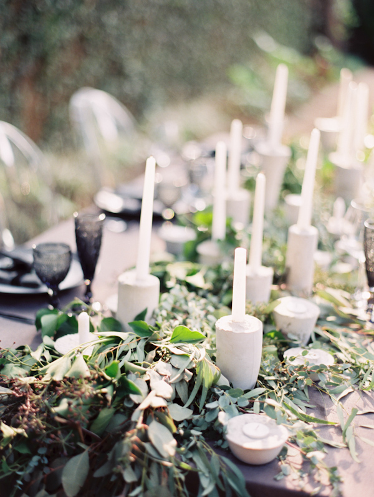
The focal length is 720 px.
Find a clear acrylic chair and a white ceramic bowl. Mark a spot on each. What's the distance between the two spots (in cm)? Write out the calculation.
Clear acrylic chair: pixel (103, 131), depth ~ 318.2 cm
White ceramic bowl: pixel (255, 438), depth ~ 104.5 cm
Offset in the image plane ~ 91.7 cm
Depth offset = 318.2 - 104.5 = 213.7 cm
Distance = sqrt(offset in the image plane**2 + depth offset**2) = sqrt(91.7**2 + 213.7**2) = 232.5 cm
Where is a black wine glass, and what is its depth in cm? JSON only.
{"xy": [88, 246], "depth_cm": 139.1}
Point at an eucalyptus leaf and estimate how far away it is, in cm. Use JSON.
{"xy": [161, 439], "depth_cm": 101.6}
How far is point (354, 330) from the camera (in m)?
1.41
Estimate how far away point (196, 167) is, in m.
2.10
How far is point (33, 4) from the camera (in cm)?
389.8
